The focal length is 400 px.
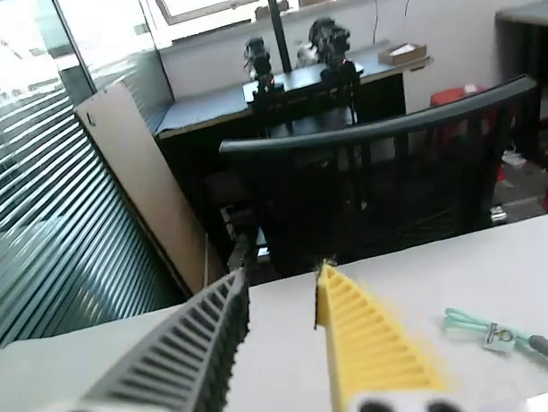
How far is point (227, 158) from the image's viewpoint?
600 millimetres

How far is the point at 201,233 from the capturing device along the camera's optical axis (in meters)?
1.457

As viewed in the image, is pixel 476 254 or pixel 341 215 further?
pixel 341 215

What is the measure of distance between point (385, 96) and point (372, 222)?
0.984 meters

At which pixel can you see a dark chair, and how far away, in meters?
(380, 175), 0.666 meters

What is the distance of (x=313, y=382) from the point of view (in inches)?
17.51

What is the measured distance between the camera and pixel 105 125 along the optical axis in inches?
40.58

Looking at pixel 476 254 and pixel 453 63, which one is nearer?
pixel 476 254

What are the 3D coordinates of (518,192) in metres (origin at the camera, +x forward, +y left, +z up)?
(1.798, -1.081, 0.062)

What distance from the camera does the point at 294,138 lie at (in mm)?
570

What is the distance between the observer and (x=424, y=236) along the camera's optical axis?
2.536 feet

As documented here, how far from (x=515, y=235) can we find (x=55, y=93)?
0.987m

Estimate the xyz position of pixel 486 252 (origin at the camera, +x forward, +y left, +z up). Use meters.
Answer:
(0.551, -0.288, -0.062)

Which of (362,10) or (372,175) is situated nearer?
(372,175)

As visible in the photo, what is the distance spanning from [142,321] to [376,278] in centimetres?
34.5

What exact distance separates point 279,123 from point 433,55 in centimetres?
101.6

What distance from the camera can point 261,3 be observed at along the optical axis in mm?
1783

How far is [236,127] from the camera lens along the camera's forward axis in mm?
1501
